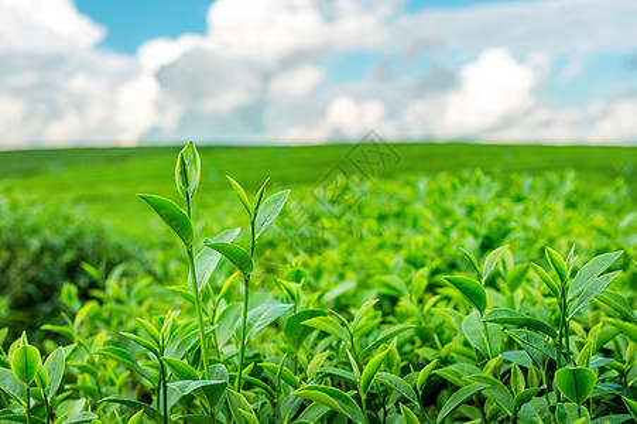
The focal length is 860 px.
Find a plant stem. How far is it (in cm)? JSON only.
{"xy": [245, 305], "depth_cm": 60.7}
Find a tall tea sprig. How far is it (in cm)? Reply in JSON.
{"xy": [185, 226], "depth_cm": 59.4}
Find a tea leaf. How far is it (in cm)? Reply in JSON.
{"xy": [519, 321], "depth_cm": 59.0}
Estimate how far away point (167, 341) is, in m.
0.68
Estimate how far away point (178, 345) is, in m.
0.66
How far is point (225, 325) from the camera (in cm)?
70.0
